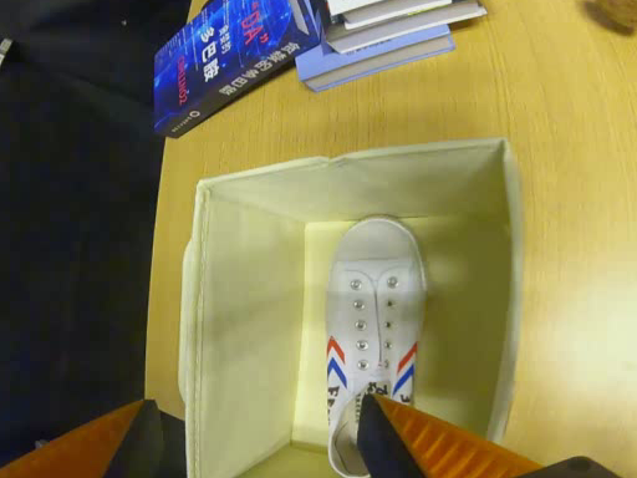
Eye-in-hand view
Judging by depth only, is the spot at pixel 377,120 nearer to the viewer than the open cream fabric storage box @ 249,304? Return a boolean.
False

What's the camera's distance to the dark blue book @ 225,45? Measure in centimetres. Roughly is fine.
Around 43 cm.

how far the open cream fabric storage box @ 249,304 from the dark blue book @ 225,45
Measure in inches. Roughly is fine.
Roughly 14 in.

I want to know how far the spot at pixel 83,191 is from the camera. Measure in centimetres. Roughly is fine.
Around 76 cm.

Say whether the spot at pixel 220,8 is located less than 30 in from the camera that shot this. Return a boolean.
True

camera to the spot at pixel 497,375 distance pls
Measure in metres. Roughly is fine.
0.30 m.

